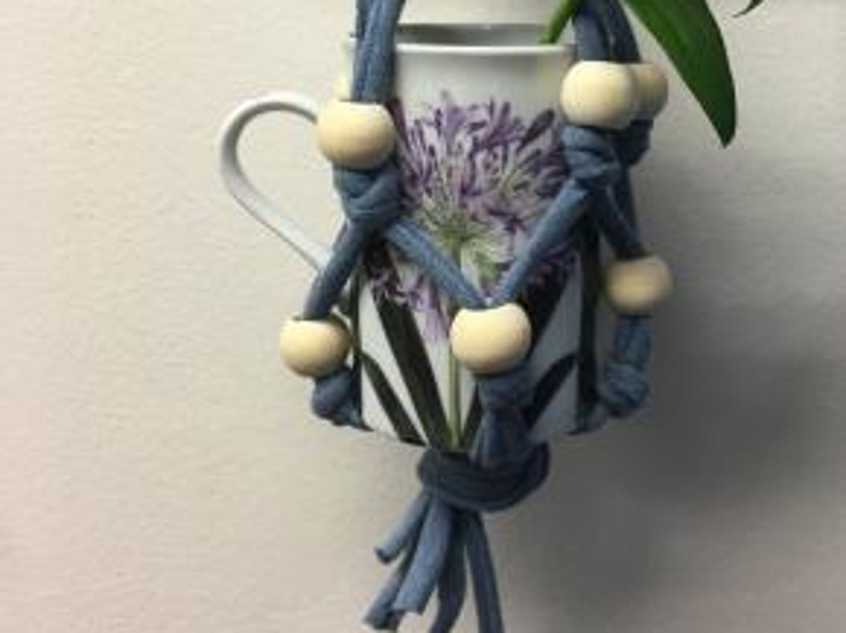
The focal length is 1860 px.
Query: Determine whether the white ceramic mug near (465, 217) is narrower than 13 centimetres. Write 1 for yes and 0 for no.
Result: 1
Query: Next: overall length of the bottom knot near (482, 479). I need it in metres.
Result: The estimate for the length of the bottom knot near (482, 479) is 0.034 metres.
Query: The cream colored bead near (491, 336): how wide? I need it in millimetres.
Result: The cream colored bead near (491, 336) is roughly 19 millimetres across.
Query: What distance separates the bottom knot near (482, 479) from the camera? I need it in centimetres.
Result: The bottom knot near (482, 479) appears at a camera distance of 49.8 centimetres.
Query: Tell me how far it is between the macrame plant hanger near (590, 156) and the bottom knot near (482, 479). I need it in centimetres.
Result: The macrame plant hanger near (590, 156) and the bottom knot near (482, 479) are 9.9 centimetres apart.
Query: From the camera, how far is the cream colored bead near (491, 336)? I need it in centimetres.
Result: The distance from the camera to the cream colored bead near (491, 336) is 45.2 centimetres.
